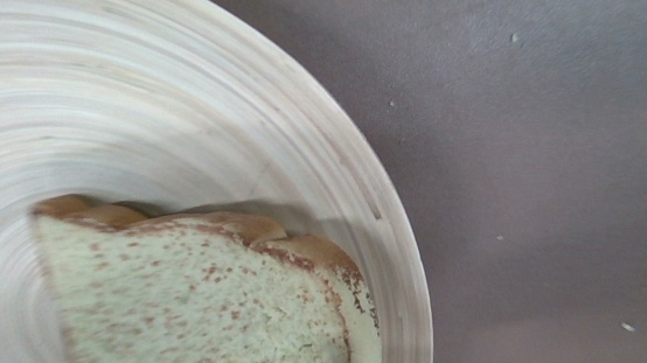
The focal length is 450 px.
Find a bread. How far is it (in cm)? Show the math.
Position in the image: (208, 323)
Edge pixels: (61, 320), (380, 354)
Size in the image = sqrt((380 - 61)^2 + (354 - 320)^2) = 321 px
Actual size ≈ 12.2 cm
Depth = focal length * actual size / size in the image = 450 * 12.2 / 321 = 17.1 cm
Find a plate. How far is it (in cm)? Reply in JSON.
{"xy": [141, 95], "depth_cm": 17.0}
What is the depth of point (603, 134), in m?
0.203
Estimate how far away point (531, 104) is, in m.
0.199
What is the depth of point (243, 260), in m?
0.160
